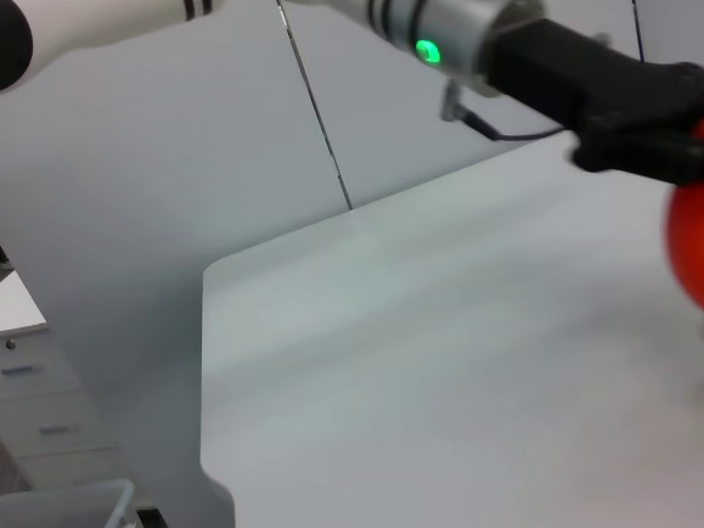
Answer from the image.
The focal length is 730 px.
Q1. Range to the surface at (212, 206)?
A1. around 34.6 inches

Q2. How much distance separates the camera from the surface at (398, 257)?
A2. around 29.6 inches

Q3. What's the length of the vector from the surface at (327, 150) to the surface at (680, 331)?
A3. around 19.2 inches

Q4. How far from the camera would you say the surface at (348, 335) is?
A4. around 25.4 inches

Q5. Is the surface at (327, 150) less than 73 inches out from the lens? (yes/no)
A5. yes

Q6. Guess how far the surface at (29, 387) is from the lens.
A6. around 63.5 inches

